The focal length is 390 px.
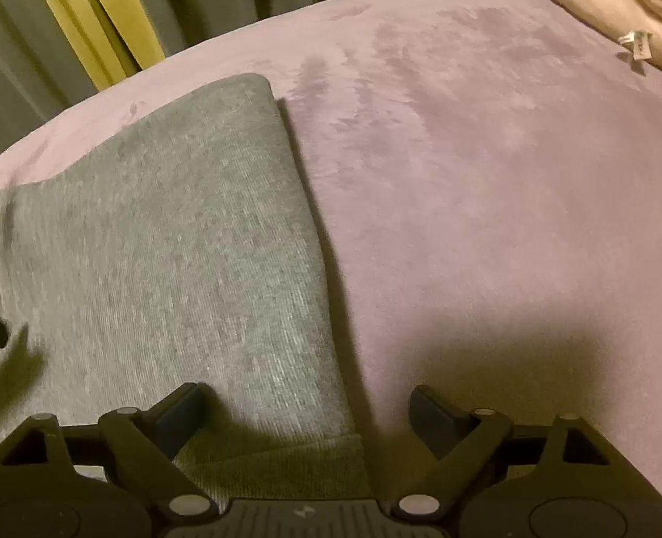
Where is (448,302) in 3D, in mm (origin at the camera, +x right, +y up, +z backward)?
(52, -14, -165)

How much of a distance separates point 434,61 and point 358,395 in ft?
0.78

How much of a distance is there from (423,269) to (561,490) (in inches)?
5.10

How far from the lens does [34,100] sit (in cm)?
92.3

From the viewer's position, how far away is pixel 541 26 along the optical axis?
26.9cm

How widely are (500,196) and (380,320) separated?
0.300ft

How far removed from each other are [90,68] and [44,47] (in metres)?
0.18

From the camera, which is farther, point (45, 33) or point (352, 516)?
point (45, 33)

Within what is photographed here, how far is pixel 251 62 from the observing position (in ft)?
1.01

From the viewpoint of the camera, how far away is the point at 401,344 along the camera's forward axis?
0.527ft

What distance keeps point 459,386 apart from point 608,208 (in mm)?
129

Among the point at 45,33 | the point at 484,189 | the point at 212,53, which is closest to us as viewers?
the point at 484,189

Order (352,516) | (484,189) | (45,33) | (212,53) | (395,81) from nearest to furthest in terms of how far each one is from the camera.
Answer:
1. (352,516)
2. (484,189)
3. (395,81)
4. (212,53)
5. (45,33)

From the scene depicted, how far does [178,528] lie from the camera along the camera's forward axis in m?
0.05

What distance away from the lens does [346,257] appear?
190 millimetres

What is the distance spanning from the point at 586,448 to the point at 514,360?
0.250 ft

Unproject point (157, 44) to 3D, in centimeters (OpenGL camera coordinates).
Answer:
(-50.7, 70.3, -96.7)

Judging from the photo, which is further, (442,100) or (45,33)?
(45,33)

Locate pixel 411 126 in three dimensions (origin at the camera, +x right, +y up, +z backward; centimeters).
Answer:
(5.0, 8.8, -22.5)

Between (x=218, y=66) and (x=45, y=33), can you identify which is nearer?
(x=218, y=66)

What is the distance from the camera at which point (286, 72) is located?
0.28m

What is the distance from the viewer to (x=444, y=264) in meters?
0.18

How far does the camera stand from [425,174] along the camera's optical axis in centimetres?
20.4
